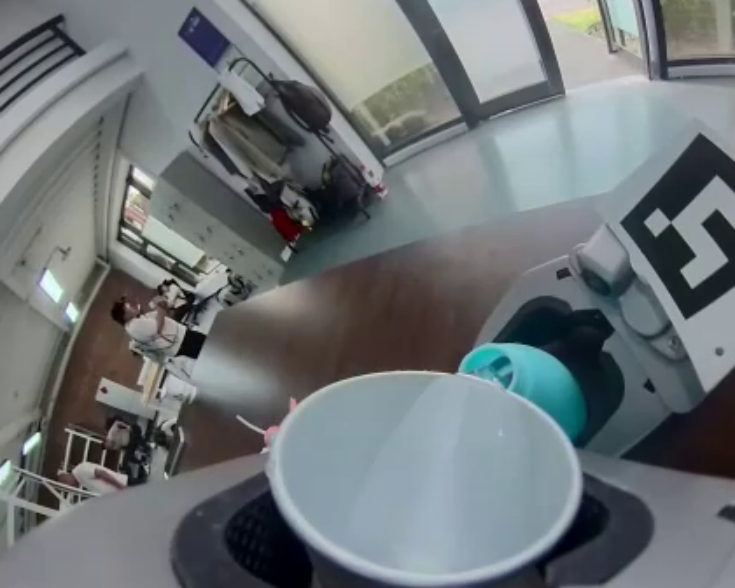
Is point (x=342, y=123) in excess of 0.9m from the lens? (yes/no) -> yes
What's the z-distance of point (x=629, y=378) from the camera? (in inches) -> It's 3.4in away.
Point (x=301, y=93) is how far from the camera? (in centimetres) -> Approximately 161.0cm.
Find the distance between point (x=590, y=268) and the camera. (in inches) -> It's 3.6in away.
